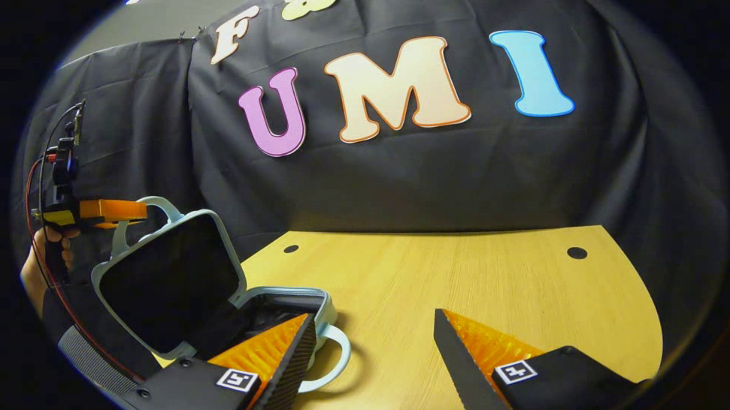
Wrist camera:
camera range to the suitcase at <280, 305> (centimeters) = 42.3
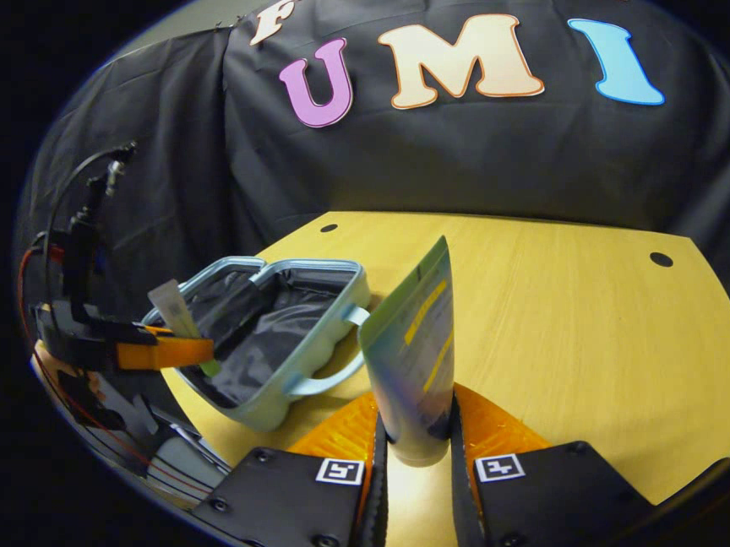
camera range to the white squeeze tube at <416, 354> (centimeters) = 8.2
